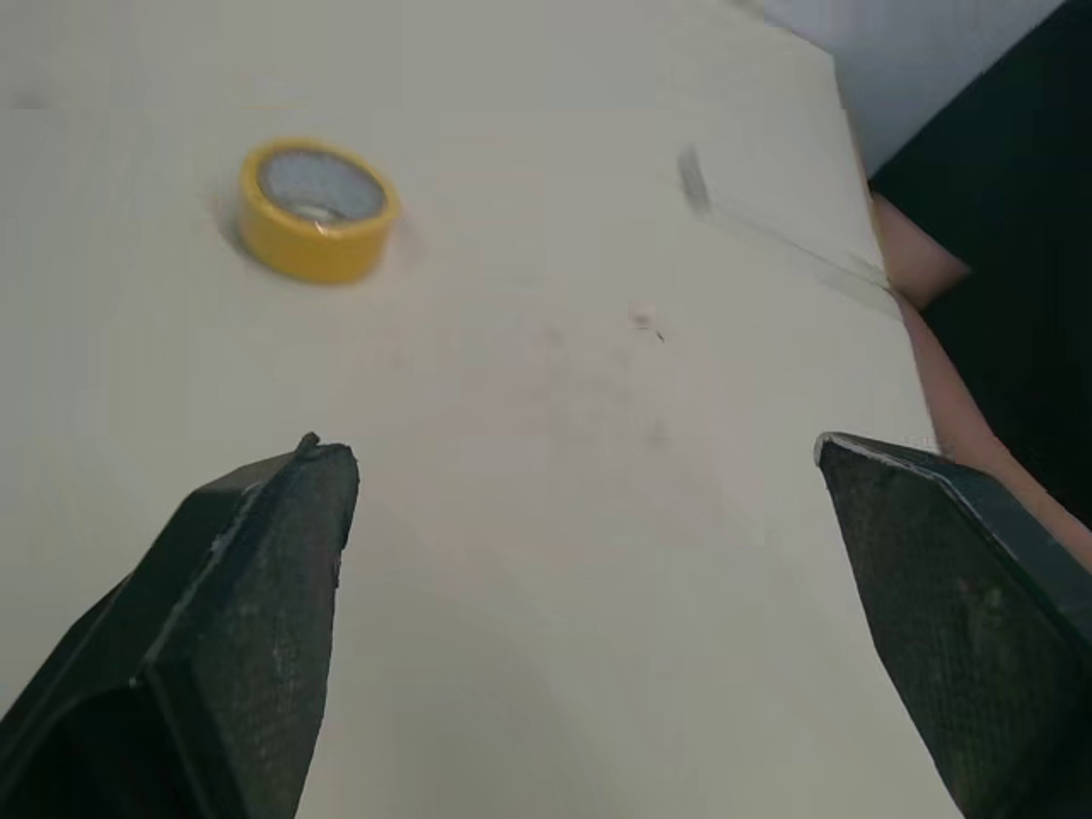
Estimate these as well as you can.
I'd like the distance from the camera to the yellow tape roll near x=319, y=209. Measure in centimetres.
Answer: 21.5
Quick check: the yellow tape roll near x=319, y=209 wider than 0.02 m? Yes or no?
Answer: Yes
